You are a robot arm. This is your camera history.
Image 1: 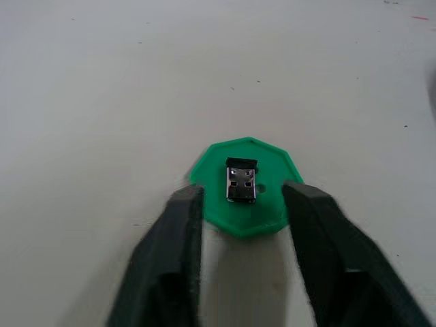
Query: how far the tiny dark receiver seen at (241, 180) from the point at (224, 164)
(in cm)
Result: 1.3 cm
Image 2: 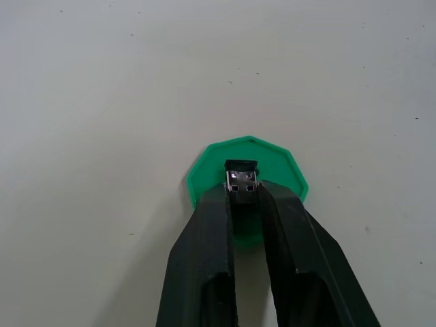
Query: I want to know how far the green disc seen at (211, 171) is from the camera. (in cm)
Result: 11.4 cm
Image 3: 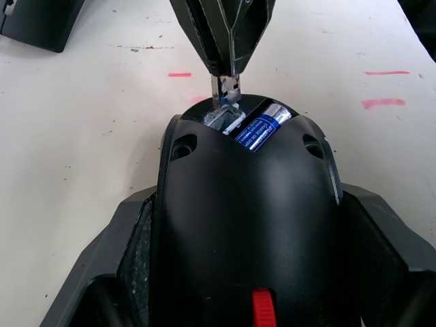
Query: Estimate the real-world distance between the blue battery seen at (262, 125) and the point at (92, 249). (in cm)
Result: 6.2 cm
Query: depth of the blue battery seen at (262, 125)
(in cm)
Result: 9.0 cm
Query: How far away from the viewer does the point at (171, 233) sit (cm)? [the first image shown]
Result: 6.6 cm
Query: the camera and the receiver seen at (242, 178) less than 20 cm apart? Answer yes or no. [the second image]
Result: yes
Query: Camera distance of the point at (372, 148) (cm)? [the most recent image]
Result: 11.5 cm
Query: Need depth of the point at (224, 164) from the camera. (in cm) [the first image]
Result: 12.4 cm
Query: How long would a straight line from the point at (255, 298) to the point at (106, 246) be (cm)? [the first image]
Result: 6.0 cm
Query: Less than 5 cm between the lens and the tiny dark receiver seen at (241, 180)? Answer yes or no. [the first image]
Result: no
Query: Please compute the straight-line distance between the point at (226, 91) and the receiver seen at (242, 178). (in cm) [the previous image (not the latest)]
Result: 6.5 cm
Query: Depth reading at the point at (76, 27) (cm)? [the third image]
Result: 15.4 cm
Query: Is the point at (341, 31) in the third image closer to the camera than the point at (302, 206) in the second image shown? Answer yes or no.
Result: no
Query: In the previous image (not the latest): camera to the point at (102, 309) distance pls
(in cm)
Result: 9.1 cm
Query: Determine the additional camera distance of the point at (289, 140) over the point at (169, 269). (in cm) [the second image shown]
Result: 6.6 cm
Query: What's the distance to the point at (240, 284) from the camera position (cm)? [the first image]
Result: 9.4 cm
